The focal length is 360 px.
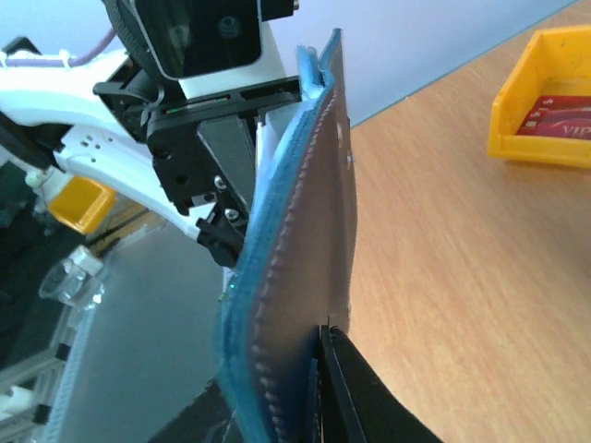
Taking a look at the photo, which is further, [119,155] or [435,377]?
[119,155]

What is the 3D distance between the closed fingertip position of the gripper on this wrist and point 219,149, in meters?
0.09

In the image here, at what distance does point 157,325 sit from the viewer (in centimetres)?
62.6

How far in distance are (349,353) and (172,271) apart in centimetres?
67.3

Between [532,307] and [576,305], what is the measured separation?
3.6 cm

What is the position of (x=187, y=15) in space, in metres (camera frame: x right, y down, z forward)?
(-0.037, -0.072, 0.128)

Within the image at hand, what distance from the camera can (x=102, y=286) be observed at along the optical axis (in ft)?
2.60

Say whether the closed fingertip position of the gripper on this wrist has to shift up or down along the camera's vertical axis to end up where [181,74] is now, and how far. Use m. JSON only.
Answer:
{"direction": "up", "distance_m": 0.092}

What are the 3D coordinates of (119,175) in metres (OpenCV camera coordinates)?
(-0.212, -0.053, 0.442)

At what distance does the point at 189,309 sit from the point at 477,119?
0.55 meters

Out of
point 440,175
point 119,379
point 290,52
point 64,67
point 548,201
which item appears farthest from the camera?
point 290,52

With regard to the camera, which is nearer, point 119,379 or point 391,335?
point 391,335

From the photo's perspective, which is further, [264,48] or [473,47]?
[473,47]

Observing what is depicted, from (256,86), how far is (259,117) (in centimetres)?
2.5

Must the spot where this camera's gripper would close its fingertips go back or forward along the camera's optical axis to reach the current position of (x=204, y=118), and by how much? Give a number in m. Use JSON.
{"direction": "forward", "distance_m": 0.063}

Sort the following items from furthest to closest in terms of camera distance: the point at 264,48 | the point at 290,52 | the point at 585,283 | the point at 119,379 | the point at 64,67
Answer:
1. the point at 290,52
2. the point at 119,379
3. the point at 585,283
4. the point at 64,67
5. the point at 264,48

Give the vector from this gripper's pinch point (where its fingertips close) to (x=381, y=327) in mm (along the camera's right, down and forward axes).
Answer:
(104, 93, 330)

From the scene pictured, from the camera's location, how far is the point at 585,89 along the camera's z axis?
0.47 m

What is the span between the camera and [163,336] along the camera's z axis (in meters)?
0.60

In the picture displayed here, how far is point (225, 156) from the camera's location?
14.9 centimetres

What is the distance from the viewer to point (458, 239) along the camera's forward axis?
17.37 inches

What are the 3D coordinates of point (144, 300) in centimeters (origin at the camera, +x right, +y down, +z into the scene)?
(-28.2, 15.5, 68.7)

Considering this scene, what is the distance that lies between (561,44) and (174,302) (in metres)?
0.69

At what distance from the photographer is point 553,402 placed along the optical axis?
306 mm

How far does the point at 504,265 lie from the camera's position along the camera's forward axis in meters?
0.40

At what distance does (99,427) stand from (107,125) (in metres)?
0.48

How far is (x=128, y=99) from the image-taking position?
26.9 cm
